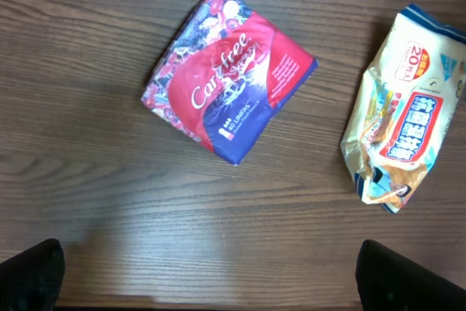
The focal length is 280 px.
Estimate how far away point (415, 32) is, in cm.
29.2
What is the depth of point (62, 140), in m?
0.308
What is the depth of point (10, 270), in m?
0.073
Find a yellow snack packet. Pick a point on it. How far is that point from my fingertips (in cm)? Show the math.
Where the fingertips would meet: at (203, 255), depth: about 9.5 cm
Yellow snack packet: at (402, 109), depth: about 31.5 cm
Ahead = object depth - fingertip depth = 31.5 - 9.5 = 22.0 cm
Right of the fingertips: about 22.4 cm
Down from the fingertips: about -8.7 cm
Straight-line distance = sqrt(ahead^2 + right^2 + down^2) = sqrt(22.0^2 + 22.4^2 + (-8.7)^2) = 32.6 cm
